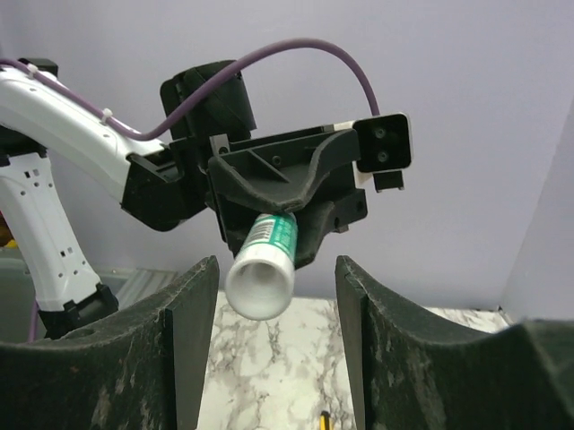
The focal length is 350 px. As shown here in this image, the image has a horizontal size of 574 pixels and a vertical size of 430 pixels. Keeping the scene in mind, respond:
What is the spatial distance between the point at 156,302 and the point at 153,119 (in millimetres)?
648

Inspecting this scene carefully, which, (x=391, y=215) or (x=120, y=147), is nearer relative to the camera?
(x=120, y=147)

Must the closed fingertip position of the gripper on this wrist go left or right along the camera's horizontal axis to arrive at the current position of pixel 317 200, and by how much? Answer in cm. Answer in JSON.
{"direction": "right", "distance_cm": 2.2}

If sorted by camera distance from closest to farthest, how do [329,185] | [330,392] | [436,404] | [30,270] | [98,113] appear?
[436,404] < [329,185] < [98,113] < [30,270] < [330,392]

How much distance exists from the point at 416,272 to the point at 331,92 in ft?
1.42

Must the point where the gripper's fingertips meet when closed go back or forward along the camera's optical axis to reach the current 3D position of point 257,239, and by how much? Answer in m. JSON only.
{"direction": "back", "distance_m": 0.031}

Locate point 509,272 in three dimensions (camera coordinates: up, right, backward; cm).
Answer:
(-12.4, 49.5, -78.3)

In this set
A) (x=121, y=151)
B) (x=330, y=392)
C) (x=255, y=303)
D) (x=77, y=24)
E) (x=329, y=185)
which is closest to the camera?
(x=255, y=303)

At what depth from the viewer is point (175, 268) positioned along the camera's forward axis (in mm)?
802

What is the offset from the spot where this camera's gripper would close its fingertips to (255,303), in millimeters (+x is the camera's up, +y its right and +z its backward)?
(-7, -5, 42)

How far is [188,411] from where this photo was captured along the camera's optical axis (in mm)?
101

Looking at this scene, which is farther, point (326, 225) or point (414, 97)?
point (414, 97)

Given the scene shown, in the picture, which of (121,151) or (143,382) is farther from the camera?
(121,151)

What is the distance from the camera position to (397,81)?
63.0cm

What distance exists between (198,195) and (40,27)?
21.90 inches

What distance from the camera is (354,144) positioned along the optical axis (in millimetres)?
237

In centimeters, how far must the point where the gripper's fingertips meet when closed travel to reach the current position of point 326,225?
5.7

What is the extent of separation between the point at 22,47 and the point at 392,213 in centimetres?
76.0

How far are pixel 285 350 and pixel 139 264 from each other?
1.327ft

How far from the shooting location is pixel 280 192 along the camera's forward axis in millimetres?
171

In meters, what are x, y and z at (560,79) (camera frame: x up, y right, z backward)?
(0.248, 0.485, -0.621)

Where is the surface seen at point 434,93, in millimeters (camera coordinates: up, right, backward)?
(226, 264, -636)

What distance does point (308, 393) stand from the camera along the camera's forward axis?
535mm

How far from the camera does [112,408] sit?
2.47 inches

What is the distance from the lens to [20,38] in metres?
0.62

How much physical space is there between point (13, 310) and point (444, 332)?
80.6 centimetres

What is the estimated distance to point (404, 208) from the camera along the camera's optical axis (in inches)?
28.58
